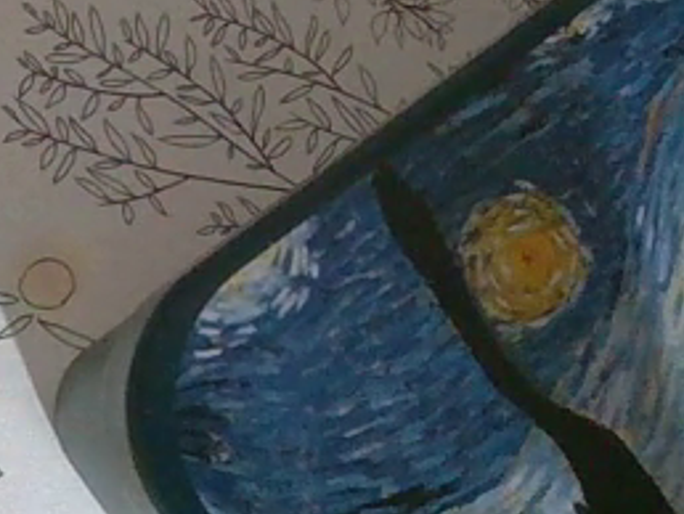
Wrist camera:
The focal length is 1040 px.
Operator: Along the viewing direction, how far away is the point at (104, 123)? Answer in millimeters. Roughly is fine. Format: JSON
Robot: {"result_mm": 163}
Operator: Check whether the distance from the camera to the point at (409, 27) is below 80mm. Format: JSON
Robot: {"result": false}
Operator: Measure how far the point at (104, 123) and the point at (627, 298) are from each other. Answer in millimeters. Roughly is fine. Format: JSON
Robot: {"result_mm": 92}
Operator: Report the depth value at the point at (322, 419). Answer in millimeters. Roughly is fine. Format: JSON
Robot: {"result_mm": 89}
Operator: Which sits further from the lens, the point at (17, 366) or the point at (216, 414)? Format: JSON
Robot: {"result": "point at (17, 366)"}
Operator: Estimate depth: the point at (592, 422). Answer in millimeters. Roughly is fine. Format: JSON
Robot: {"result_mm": 98}
